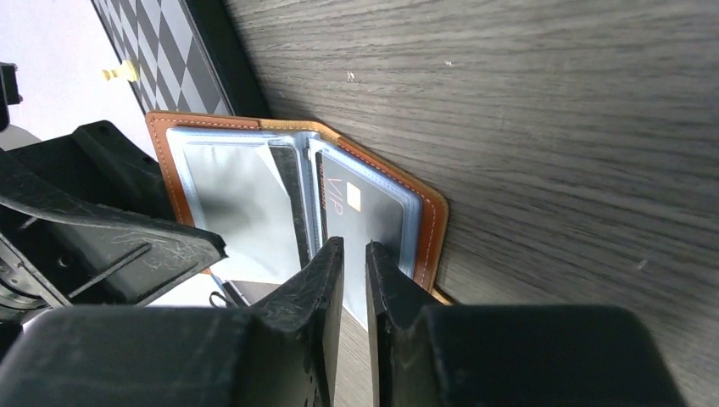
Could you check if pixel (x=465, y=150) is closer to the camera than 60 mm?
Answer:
Nope
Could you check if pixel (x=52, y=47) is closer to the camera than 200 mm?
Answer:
Nope
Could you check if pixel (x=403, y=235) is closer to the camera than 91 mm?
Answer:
Nope
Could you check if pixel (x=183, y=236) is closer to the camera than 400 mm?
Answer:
Yep
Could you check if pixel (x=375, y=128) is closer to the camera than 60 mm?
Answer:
Nope
